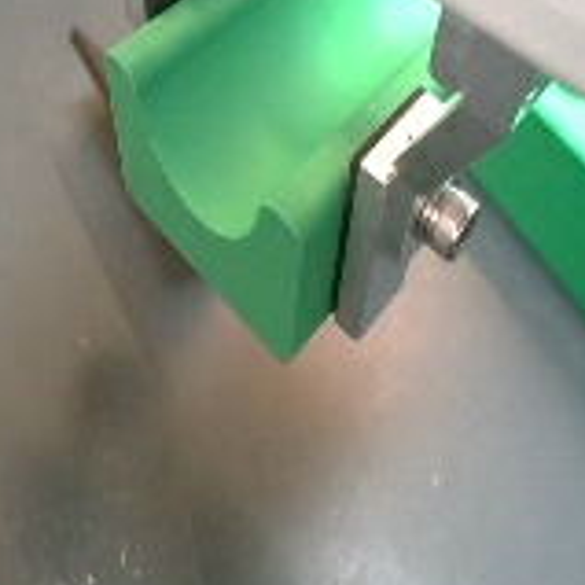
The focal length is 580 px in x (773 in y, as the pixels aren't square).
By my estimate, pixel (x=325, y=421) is 24.4 centimetres from the camera.
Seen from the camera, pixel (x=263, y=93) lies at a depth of 15.5 centimetres.
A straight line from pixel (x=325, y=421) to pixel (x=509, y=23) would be 18.7 centimetres long.
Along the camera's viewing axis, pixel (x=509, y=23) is 6.9 centimetres out.
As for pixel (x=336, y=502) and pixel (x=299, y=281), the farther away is pixel (x=336, y=502).
